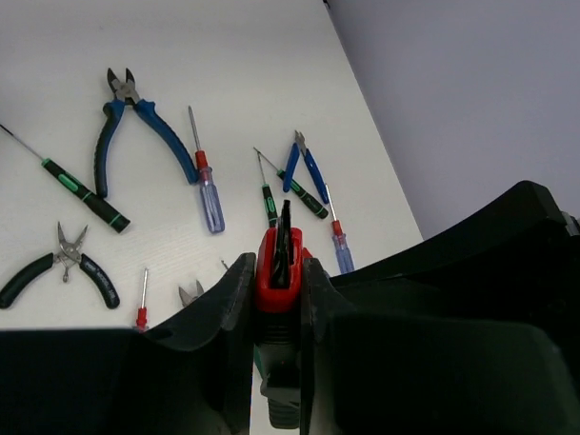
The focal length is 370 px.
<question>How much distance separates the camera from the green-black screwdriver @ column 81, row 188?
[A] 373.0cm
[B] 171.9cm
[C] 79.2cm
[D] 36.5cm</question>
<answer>[D]</answer>
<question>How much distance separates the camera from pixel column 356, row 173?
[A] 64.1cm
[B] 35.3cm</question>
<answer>[A]</answer>
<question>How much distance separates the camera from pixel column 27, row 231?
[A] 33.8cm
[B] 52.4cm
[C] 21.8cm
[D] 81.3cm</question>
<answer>[A]</answer>
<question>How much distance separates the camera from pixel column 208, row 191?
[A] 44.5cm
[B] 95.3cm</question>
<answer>[A]</answer>
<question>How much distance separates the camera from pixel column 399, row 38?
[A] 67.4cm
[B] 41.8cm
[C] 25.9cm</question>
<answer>[A]</answer>
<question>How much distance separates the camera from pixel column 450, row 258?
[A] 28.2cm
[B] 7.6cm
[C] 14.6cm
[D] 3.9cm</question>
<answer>[C]</answer>
